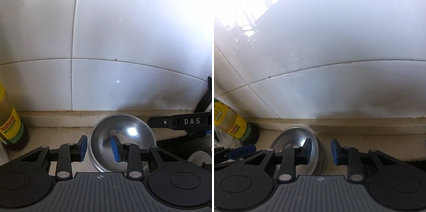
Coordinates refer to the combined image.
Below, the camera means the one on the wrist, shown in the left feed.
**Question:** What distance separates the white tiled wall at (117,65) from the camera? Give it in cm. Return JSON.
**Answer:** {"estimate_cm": 19.7}

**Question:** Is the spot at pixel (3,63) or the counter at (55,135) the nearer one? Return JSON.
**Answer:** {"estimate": "spot at pixel (3,63)"}

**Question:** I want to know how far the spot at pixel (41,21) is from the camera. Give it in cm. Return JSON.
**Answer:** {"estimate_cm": 12.0}

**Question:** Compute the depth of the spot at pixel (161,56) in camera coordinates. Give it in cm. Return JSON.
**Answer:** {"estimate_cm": 19.1}

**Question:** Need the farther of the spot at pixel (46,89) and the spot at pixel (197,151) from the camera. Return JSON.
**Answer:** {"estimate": "spot at pixel (197,151)"}

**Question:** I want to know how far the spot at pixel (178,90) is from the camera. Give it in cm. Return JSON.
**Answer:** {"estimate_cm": 26.8}

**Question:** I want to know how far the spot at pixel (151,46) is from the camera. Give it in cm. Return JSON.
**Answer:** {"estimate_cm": 17.5}

